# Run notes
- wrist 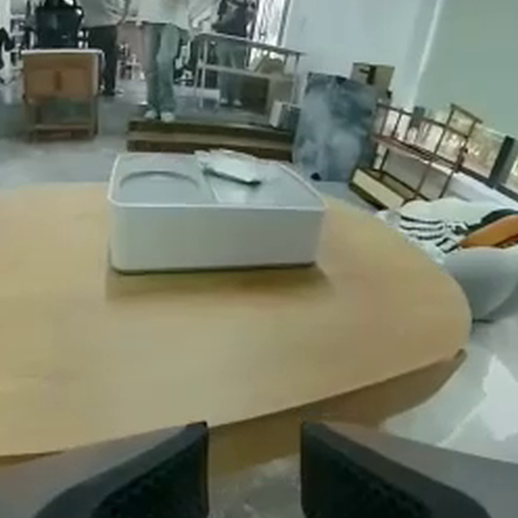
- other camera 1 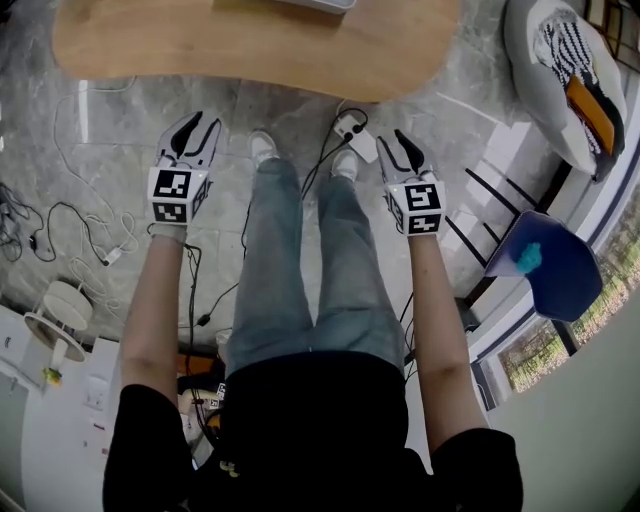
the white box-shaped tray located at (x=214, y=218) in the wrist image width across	24.2 cm
